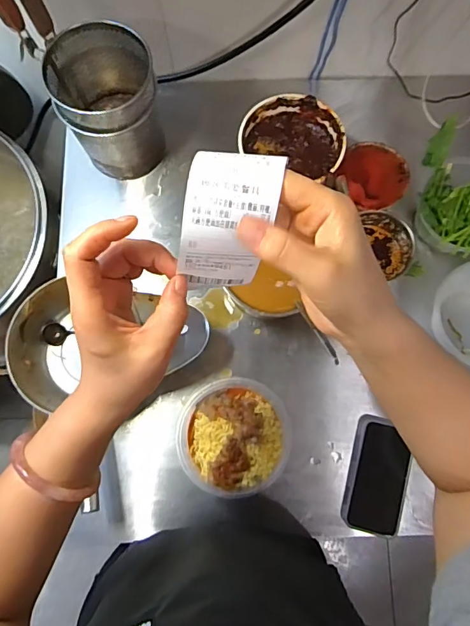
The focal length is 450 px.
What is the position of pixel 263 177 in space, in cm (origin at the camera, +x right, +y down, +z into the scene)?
(1.7, -8.2, 26.9)

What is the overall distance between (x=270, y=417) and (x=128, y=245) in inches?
16.60

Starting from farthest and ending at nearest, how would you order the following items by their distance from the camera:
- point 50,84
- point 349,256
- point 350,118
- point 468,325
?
point 350,118 > point 468,325 > point 50,84 > point 349,256

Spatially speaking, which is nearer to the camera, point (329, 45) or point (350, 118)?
point (329, 45)

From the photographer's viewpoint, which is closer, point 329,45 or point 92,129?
point 92,129

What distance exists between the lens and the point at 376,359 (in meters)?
0.307

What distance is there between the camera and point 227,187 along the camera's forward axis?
268mm

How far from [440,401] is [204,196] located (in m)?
0.235

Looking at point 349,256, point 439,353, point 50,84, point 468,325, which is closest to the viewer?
point 349,256

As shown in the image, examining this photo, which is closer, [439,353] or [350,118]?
[439,353]

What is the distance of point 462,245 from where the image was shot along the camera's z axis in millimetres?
713

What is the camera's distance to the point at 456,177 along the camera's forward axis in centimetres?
80.6

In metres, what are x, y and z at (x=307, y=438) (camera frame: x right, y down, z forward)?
(0.116, 0.202, 0.719)

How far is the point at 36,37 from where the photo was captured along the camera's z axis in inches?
25.05

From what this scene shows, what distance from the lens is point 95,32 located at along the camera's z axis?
669mm

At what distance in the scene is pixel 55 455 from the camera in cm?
32.4

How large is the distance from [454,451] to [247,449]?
322 millimetres

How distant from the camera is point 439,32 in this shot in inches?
28.86

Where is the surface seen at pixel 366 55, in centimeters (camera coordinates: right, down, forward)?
(23.9, -47.0, 81.3)

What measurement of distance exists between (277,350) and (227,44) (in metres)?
0.520

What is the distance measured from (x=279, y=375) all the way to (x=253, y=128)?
0.404 meters

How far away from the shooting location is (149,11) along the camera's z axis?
695mm

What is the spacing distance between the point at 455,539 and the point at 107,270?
338mm
